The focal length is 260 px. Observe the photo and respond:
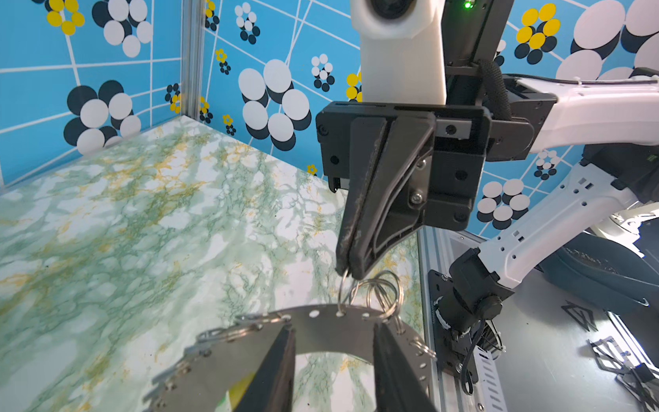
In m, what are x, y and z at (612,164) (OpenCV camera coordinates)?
(0.364, -0.050, 0.330)

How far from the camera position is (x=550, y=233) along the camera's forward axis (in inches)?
14.94

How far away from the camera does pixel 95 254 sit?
390mm

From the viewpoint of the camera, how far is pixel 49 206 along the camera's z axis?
0.415m

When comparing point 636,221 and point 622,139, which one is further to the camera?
point 636,221

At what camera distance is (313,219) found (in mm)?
603

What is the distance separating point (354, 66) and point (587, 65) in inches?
19.04

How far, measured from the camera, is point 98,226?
42.0 centimetres

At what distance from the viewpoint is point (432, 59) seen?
0.434 ft

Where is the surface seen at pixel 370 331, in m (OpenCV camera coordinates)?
(0.018, 0.050, 0.118)

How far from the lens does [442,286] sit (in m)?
0.574

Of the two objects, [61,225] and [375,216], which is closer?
[375,216]

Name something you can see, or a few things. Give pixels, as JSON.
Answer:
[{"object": "keyring", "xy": [400, 297]}]

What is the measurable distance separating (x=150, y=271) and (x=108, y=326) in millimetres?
79

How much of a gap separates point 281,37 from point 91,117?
1.410ft

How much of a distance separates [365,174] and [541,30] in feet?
2.107

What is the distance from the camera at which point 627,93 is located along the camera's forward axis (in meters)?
0.229

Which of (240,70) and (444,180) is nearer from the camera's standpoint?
(444,180)
